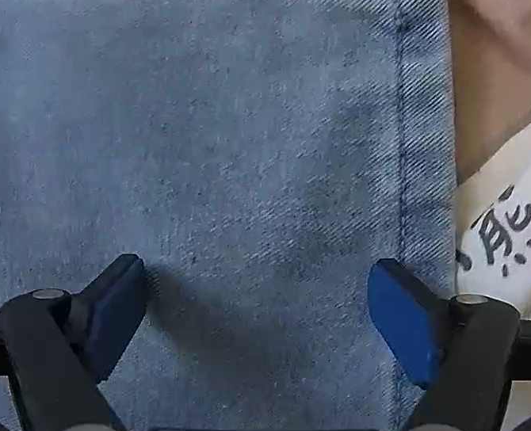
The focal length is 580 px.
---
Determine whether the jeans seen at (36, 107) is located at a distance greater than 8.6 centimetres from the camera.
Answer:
Yes
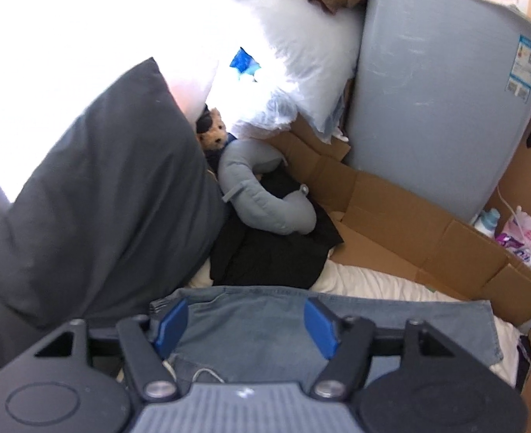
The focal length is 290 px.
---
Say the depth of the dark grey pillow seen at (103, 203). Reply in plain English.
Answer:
Close to 45.7 centimetres.
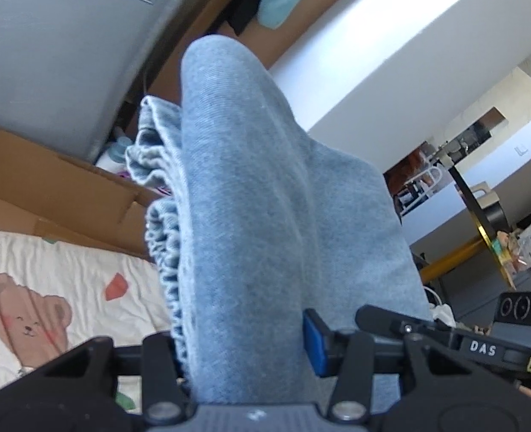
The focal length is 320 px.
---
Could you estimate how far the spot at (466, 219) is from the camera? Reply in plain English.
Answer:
199.7 centimetres or so.
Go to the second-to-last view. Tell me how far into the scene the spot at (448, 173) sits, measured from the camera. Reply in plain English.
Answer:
65.1 centimetres from the camera.
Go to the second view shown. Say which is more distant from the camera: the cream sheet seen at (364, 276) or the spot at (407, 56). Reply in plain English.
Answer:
The more distant is the cream sheet seen at (364, 276).
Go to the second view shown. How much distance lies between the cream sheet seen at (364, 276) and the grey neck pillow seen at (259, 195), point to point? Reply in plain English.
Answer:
Looks like 36.7 centimetres.
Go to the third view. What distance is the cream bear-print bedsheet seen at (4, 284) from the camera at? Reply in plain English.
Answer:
I'd say 47.1 centimetres.
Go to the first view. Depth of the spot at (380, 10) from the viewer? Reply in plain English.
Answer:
Its depth is about 16.6 centimetres.
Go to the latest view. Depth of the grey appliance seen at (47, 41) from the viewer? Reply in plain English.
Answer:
Somewhere near 40.1 centimetres.
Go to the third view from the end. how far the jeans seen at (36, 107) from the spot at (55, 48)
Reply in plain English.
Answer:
It comes to 2.0 centimetres.
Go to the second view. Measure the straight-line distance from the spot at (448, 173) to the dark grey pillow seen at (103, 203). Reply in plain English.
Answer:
Roughly 79.8 centimetres.
